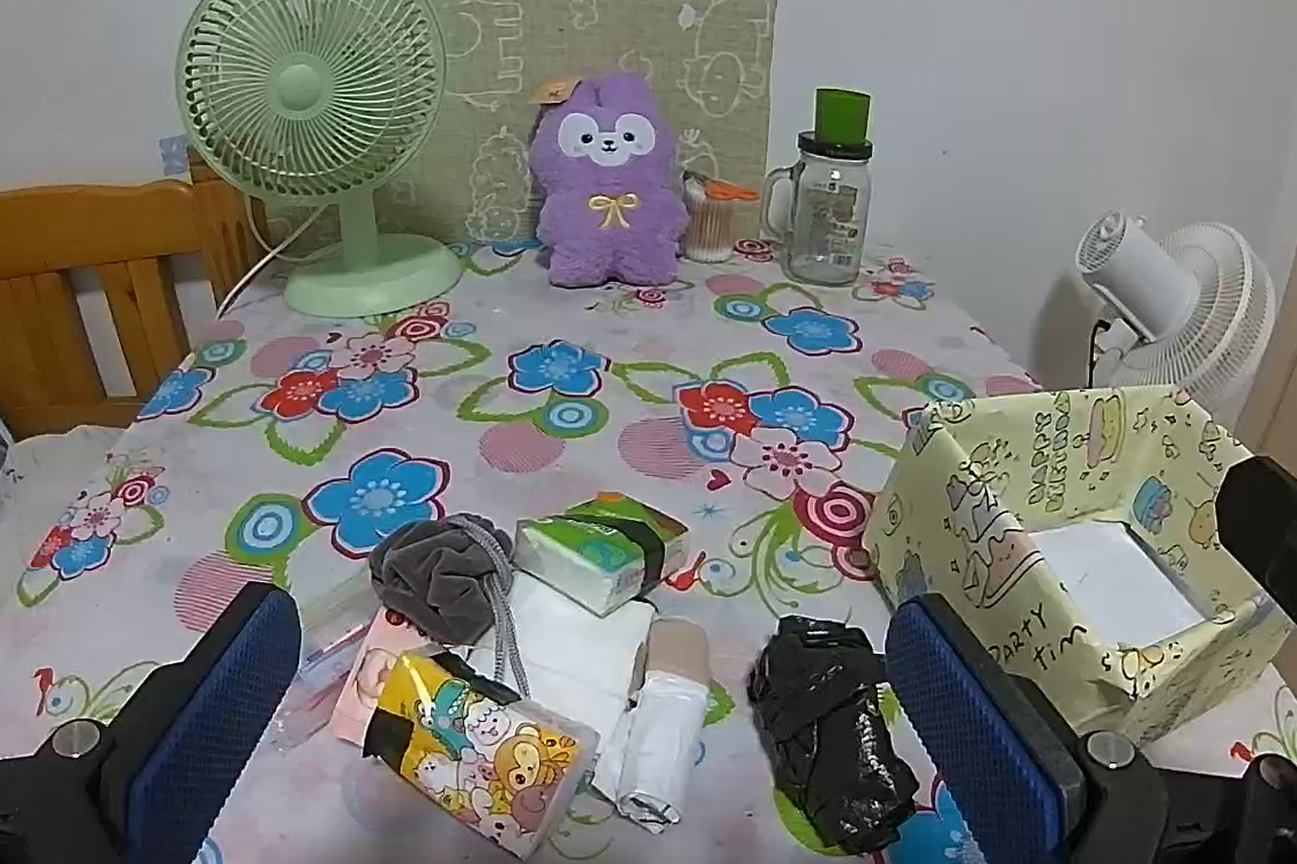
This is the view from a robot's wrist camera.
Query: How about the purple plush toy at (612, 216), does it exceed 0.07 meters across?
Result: Yep.
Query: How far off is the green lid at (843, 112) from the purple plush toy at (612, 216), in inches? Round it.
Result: 9 inches.
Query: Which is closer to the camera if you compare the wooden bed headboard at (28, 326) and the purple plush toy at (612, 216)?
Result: The purple plush toy.
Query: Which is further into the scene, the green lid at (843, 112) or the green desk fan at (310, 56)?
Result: The green lid.
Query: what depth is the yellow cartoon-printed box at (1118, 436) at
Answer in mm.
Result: 307 millimeters.
